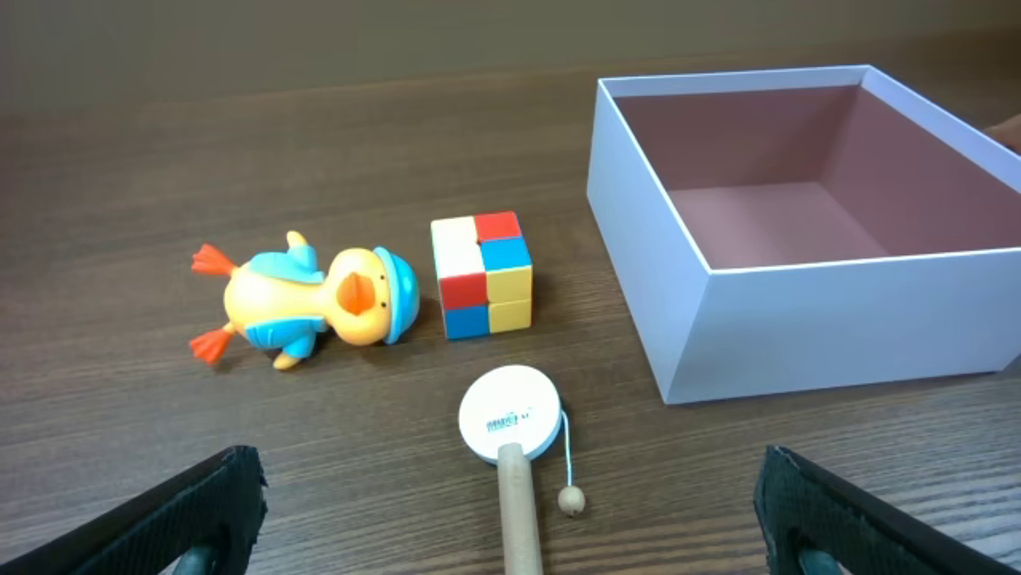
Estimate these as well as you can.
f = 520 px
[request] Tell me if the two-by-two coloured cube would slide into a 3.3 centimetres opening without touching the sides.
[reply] Nope.
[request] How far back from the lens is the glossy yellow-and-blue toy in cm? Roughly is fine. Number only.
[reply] 27
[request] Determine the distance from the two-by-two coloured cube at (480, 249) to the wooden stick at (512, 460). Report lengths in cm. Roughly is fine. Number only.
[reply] 11
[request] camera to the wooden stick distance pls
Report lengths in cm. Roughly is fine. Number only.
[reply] 23
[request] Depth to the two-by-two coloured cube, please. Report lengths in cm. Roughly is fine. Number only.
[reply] 28
